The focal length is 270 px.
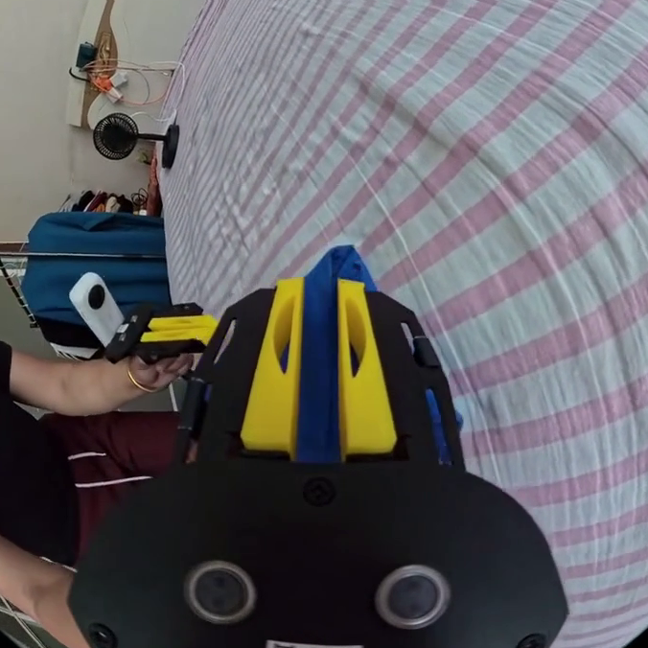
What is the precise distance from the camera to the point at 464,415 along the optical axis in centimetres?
14.8

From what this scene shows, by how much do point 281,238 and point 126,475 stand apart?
0.800 meters

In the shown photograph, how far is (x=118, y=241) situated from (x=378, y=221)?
1413mm

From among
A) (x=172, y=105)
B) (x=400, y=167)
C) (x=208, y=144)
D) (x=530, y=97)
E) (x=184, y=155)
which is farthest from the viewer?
(x=172, y=105)

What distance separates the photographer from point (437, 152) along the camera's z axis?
0.142 m

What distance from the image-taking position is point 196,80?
592 millimetres

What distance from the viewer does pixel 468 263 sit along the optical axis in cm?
13.9

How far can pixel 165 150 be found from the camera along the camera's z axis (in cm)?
85.9

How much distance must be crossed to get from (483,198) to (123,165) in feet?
7.274

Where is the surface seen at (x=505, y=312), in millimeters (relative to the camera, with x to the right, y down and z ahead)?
(97, -3, 124)

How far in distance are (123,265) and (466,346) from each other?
4.770 feet

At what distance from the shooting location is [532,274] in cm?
11.0

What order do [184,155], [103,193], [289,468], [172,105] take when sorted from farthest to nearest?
1. [103,193]
2. [172,105]
3. [184,155]
4. [289,468]

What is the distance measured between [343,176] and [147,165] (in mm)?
2031

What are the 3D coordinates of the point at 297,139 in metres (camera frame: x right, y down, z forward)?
(-0.030, -0.209, 0.258)

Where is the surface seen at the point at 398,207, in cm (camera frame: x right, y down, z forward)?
(5.5, -8.3, 17.7)

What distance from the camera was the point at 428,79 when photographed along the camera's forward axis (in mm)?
129

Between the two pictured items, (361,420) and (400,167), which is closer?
(361,420)

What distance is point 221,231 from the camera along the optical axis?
0.451 m

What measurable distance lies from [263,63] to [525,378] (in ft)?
1.719

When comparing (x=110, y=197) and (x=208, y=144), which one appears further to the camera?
(x=110, y=197)

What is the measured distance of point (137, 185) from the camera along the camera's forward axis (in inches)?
59.83

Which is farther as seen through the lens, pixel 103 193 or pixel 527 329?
pixel 103 193
